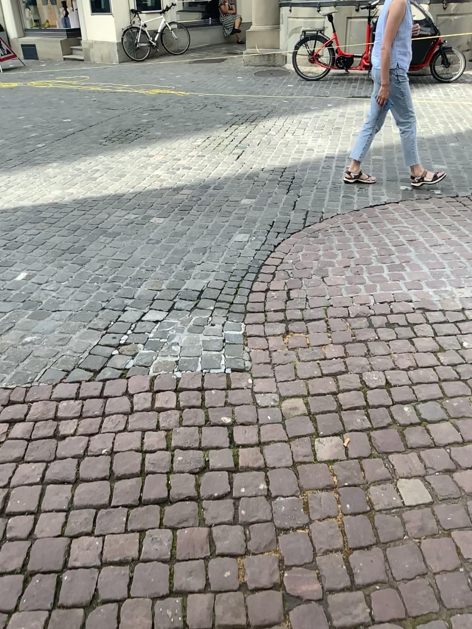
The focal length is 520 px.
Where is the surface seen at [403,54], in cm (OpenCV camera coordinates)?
(122, -184, 379)

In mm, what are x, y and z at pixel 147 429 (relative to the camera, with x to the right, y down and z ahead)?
(-338, 472, 2020)

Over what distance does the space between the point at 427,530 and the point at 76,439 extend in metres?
1.26

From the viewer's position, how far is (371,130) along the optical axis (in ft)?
13.8

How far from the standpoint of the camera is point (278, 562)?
1.53 meters

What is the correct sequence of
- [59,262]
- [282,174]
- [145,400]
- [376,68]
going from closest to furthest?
[145,400] → [59,262] → [376,68] → [282,174]

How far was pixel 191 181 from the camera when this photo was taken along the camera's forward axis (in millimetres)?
4504

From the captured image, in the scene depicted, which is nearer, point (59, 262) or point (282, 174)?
point (59, 262)

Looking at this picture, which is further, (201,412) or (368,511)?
(201,412)

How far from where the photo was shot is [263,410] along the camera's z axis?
2094mm

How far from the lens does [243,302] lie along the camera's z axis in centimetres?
281

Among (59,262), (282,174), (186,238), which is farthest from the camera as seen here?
(282,174)

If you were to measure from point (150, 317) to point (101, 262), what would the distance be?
756 millimetres

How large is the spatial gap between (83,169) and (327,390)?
3.74 meters

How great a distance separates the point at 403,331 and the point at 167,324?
3.76 ft

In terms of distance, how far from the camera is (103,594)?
1.46 metres

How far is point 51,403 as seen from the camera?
7.11ft

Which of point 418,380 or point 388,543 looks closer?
point 388,543

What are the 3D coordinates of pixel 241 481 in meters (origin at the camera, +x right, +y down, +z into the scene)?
(0.02, 0.60, 1.79)

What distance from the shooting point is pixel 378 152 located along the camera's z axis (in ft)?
16.3

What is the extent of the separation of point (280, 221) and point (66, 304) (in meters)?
1.65

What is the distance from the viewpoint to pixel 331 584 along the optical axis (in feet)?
4.83

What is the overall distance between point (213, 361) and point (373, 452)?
0.82 m
